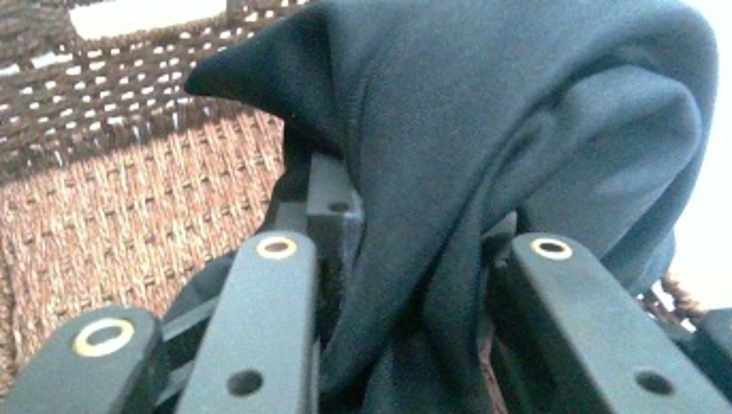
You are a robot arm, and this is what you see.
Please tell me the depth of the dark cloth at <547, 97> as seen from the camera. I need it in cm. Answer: Approximately 8.5 cm.
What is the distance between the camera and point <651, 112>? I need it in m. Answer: It's roughly 0.089 m from the lens.
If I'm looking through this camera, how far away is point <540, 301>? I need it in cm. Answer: The depth is 7.0 cm.
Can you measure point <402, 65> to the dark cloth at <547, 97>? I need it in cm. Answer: 2.8 cm
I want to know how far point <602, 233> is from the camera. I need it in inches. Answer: About 3.8 in from the camera.
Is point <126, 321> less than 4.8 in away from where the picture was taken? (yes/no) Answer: Yes
